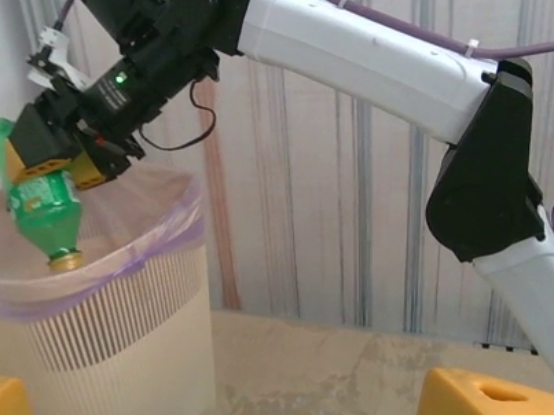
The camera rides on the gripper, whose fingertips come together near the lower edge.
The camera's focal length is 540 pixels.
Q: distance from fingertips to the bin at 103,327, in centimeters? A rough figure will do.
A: 40 centimetres
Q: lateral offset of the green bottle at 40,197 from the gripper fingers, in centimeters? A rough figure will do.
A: Left 16 centimetres
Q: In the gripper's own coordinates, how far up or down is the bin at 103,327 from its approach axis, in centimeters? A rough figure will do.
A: Down 24 centimetres
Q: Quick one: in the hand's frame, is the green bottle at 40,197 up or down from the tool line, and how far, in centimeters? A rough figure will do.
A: Down 14 centimetres
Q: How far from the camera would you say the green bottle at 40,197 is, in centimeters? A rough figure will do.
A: 48 centimetres
